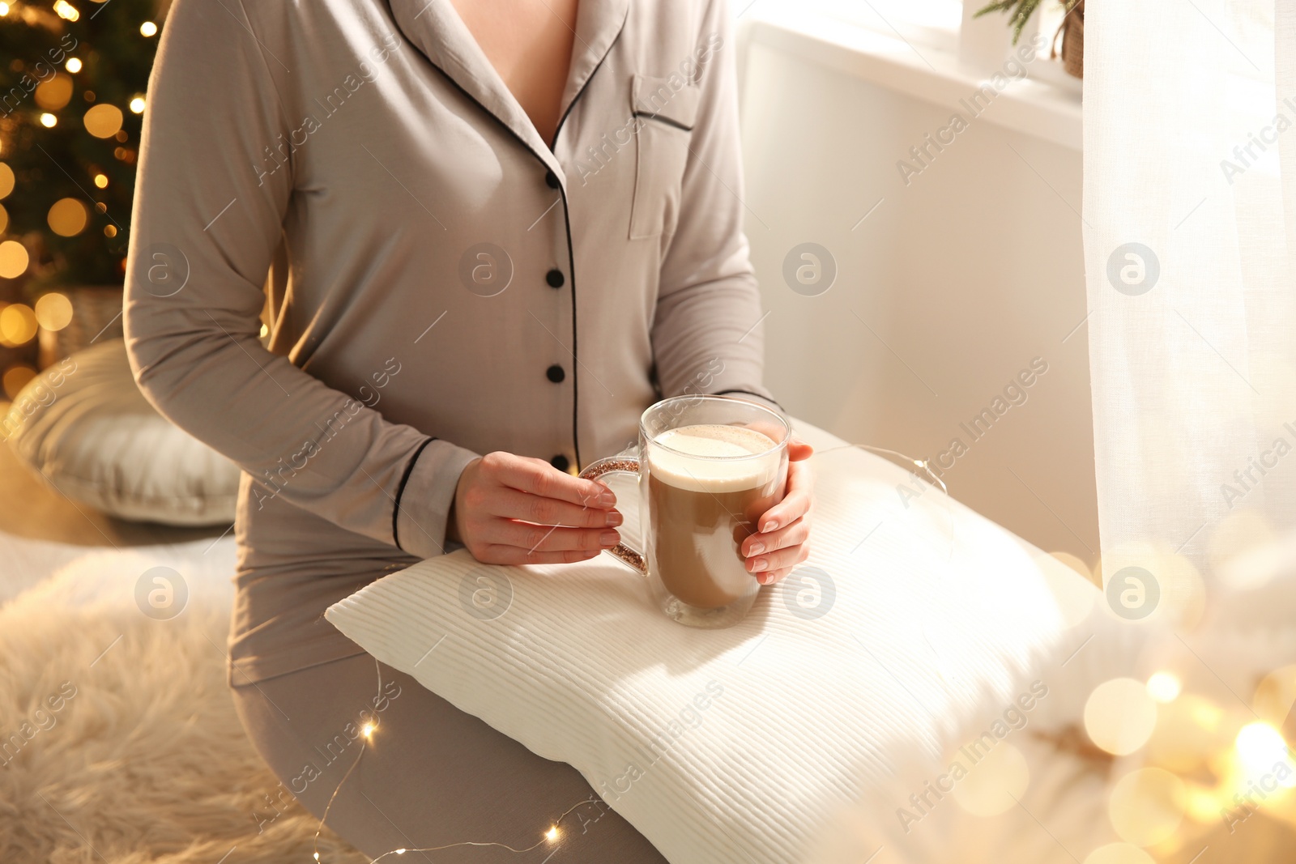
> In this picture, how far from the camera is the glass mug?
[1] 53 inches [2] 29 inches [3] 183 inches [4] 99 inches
[2]
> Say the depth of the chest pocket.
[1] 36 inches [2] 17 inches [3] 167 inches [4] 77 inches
[1]
